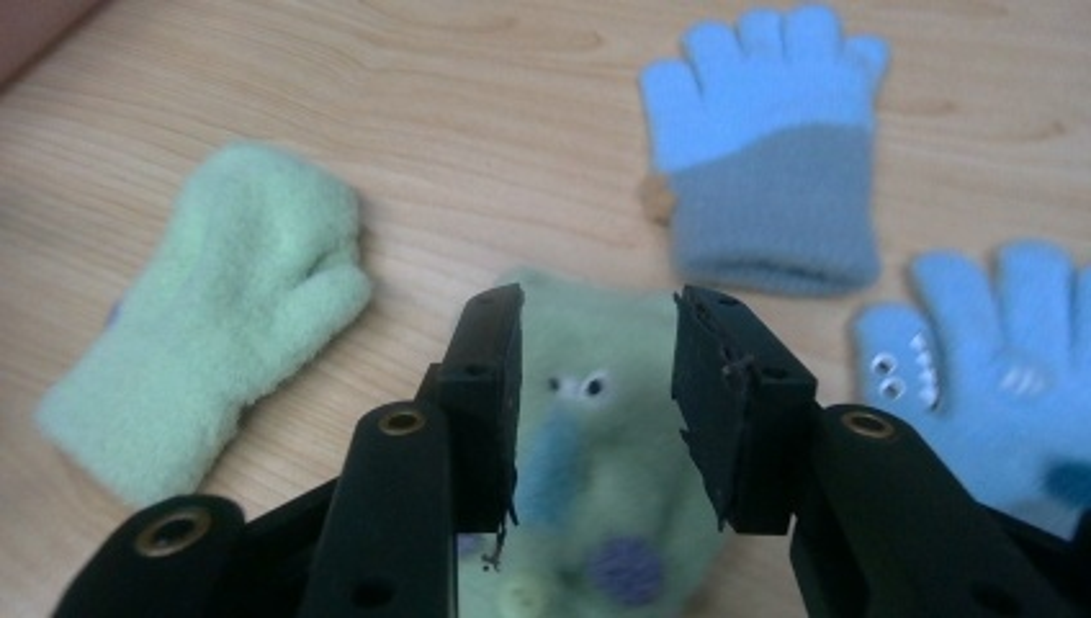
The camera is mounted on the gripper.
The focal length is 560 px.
Would the light blue glove seen at (976, 366) have to shift right in the image to move horizontally toward the green mitten seen at (250, 287)?
Answer: No
If the green mitten seen at (250, 287) and the light blue glove seen at (976, 366) swapped places, on which side of the light blue glove seen at (976, 366) would the green mitten seen at (250, 287) then be in the image, right or left?
Answer: Right
